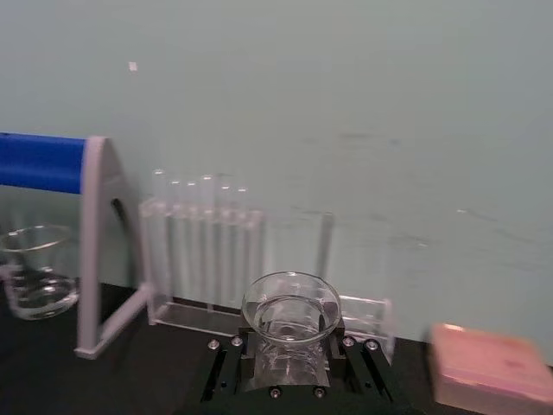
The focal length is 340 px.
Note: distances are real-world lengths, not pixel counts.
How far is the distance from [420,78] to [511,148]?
0.429ft

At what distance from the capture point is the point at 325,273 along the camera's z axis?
0.491 m

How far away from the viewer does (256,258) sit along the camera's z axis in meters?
0.504

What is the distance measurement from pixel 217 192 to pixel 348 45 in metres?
0.234

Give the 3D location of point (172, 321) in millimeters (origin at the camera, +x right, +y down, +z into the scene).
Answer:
(-151, 168, 501)

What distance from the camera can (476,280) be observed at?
1.448ft

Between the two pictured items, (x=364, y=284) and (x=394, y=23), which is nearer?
(x=394, y=23)

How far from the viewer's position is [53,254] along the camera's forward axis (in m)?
0.483

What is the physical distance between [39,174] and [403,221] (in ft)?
1.542

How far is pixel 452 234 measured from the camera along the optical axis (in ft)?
1.410

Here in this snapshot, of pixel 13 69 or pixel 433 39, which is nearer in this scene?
pixel 433 39

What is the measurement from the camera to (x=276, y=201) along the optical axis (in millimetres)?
473

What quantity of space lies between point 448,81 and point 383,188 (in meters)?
0.141

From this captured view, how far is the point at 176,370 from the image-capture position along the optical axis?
0.418 meters

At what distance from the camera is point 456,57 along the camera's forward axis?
36.7 centimetres

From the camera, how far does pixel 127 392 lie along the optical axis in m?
0.385

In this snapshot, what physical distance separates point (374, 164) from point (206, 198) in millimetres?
216

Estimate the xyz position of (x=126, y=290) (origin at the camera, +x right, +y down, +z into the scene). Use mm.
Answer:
(-252, 142, 577)

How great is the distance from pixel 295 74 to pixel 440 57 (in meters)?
0.163

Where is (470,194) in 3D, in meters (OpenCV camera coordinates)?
(0.237, -0.015, 0.409)
